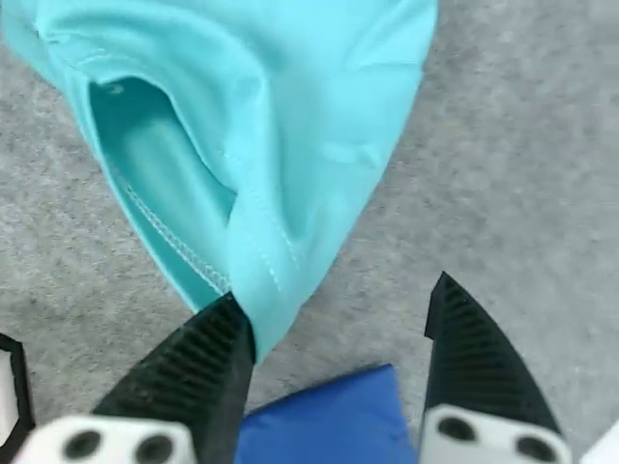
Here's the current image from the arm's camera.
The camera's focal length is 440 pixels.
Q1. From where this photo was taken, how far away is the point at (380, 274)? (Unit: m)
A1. 0.284

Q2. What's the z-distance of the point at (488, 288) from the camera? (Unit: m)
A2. 0.305

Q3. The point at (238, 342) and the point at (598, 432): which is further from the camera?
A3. point at (598, 432)

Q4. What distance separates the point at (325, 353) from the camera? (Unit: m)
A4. 0.292

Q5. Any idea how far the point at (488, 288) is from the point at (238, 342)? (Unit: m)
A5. 0.247

